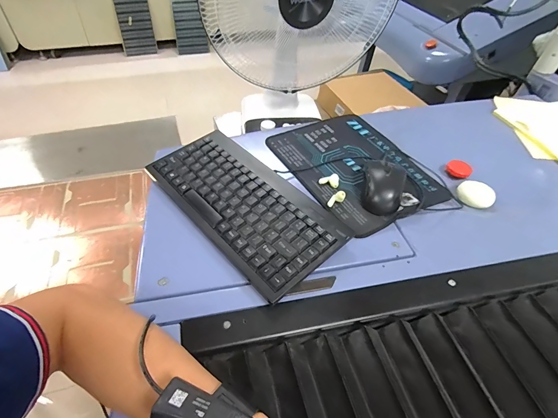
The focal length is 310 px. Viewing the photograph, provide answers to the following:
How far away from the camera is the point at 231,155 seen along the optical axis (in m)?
0.496

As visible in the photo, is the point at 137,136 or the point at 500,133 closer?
the point at 500,133

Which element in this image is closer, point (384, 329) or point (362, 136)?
point (384, 329)

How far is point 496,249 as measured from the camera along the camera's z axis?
45.5cm

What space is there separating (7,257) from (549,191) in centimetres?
104.2

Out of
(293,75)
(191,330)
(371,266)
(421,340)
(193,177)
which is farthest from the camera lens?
(293,75)

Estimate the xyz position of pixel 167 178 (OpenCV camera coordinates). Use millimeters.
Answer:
(-171, -47, 459)

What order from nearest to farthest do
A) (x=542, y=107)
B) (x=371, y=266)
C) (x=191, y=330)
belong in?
(x=191, y=330)
(x=371, y=266)
(x=542, y=107)

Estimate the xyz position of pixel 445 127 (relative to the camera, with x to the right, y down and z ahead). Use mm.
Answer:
(326, -162, 665)

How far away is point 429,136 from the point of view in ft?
2.123

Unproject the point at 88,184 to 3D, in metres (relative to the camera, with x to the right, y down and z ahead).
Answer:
(-0.509, -0.066, 0.781)

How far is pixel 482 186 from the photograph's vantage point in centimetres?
54.6

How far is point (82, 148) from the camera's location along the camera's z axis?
954mm

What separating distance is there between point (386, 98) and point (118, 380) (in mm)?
1162

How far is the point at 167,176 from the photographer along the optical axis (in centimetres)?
46.0

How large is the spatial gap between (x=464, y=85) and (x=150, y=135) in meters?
1.367

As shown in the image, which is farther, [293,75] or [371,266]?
[293,75]

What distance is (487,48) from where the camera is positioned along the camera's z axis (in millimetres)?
1267

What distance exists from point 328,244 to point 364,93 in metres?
0.918

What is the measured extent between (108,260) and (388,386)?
0.569m

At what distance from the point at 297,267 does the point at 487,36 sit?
1.362 m

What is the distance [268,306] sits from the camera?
36.0 cm

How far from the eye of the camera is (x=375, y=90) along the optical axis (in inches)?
45.78
